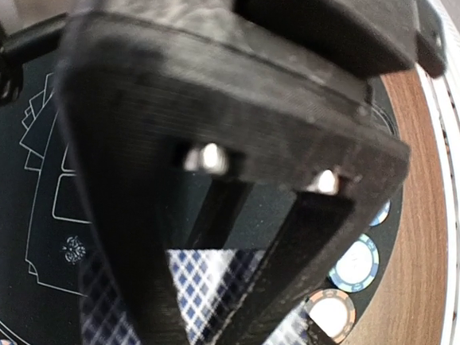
[request] Is the chip @ <329, 307> sitting left or right of the fingertips?
[reply] right
[request] Along the gripper's pointing direction, how far is the fingertip plane from the chip @ <329, 307>?
[reply] 1.6 inches
